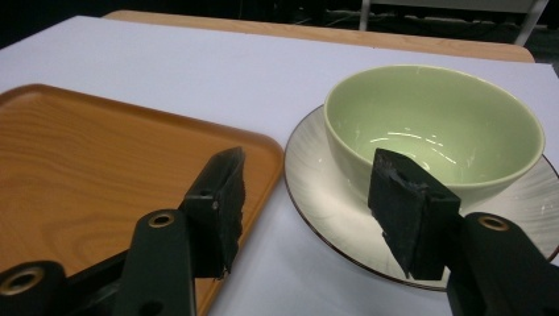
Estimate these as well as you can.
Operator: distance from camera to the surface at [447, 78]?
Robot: The depth is 209mm.
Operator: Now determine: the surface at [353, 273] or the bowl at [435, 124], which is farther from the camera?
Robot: Farther: the bowl at [435, 124]
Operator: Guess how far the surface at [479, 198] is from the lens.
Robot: Maybe 154mm.
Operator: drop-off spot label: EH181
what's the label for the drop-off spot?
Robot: it's EH181
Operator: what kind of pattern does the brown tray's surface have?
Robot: it has a wood grain pattern.
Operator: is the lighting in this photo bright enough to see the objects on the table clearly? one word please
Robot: yes
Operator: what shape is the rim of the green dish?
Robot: its rim is round.
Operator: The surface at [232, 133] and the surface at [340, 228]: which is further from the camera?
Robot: The surface at [232, 133] is further away.
